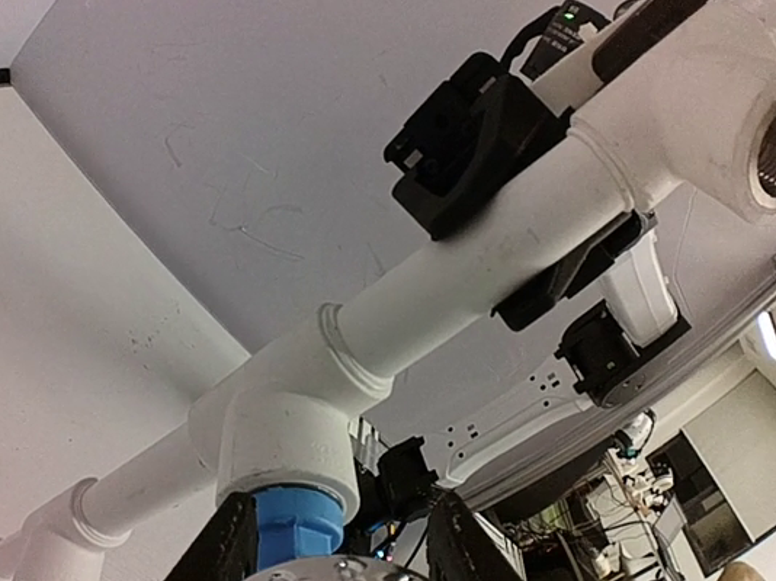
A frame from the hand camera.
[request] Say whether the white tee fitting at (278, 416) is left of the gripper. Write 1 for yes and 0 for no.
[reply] 1
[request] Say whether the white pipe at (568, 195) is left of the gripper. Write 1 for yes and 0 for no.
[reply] 0
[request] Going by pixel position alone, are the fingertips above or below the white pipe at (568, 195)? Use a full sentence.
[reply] The fingertips appear below the white pipe at (568, 195) in the photo.
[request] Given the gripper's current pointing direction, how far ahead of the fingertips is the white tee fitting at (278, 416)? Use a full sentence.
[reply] The remaining forward travel before the fingers are even with the white tee fitting at (278, 416) is 3.5 centimetres.
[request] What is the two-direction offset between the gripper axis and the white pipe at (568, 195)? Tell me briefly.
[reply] The gripper should go 5.5 centimetres right and 5.1 centimetres up.
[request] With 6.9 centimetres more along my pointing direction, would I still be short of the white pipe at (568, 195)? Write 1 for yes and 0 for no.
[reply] 0
